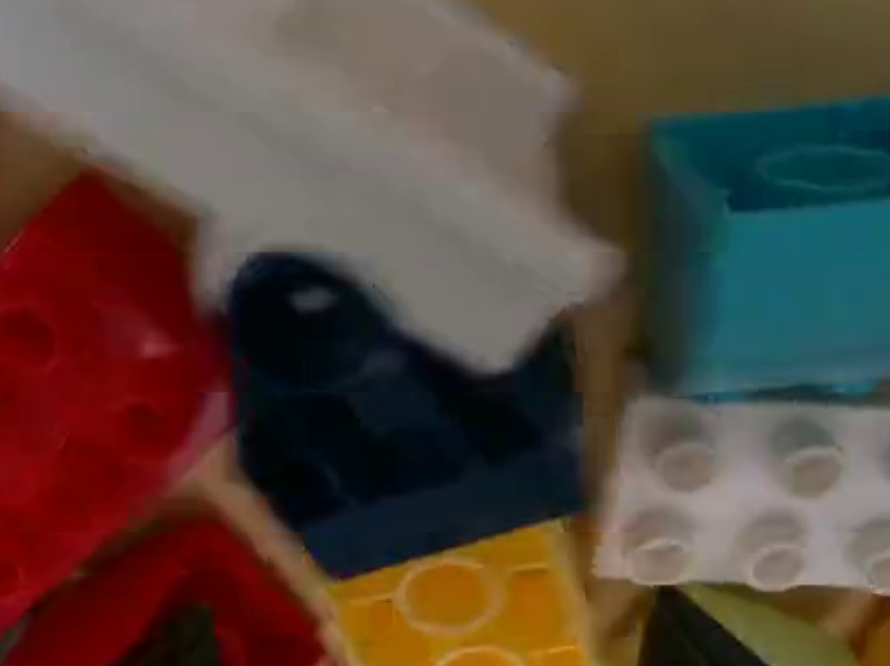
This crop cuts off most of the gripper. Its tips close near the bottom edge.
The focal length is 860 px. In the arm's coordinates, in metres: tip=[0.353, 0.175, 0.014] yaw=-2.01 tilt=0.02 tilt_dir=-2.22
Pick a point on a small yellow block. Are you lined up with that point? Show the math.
Small yellow block: at (461, 642)
Where the gripper would land: (428, 565)
Error right in the picture ≈ 0.005 m
Error up in the picture ≈ -0.014 m
Picture right, in the arm's axes = (cos(yaw), sin(yaw)) = (cos(-2.01), sin(-2.01)) = (-0.425, -0.905)
Picture up, in the arm's axes = (-sin(yaw), cos(yaw)) = (0.905, -0.425)
Move = error right × picture right + error up × picture up = 0.005 × (-0.425, -0.905) + (-0.014) × (0.905, -0.425) = (-0.015, 0.001) m
Target = tip + move = (0.353, 0.175) + (-0.015, 0.001) = (0.338, 0.176) m
Distance to move = √((-0.015)² + 0.001²) = 0.015 m
Lined up (within 0.02 m)? 0.015 < 0.02, so yes
